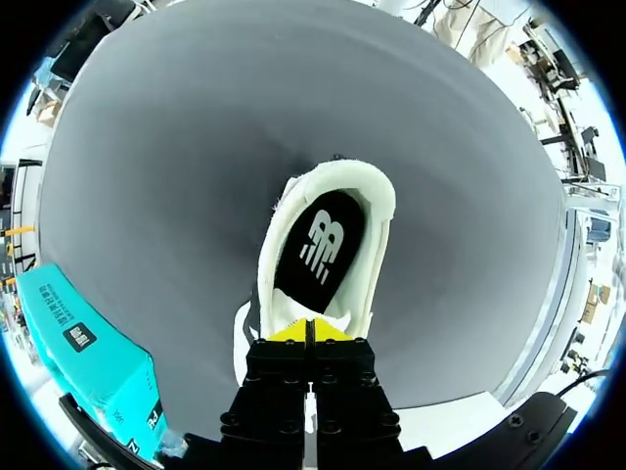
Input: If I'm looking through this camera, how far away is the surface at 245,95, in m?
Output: I'd say 0.187 metres.
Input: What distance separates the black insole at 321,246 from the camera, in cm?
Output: The depth is 16.9 centimetres.
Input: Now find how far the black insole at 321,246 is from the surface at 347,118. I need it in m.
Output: Best guess: 0.146 metres.
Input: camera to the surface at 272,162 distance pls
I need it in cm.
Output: I'd estimate 20.1 centimetres.
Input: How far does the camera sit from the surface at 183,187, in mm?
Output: 197 millimetres, roughly.
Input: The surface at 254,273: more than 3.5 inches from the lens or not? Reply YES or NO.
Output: YES
